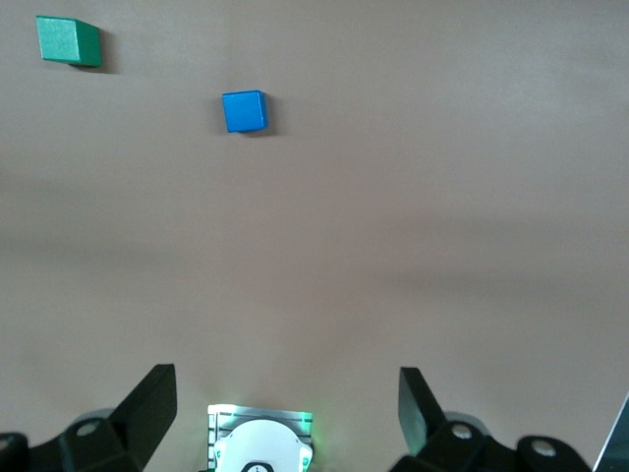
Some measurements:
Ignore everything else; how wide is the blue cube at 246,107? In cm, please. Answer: 5
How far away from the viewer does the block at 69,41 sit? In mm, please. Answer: 472
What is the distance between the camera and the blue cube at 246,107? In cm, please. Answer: 50
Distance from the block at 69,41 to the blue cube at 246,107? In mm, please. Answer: 232
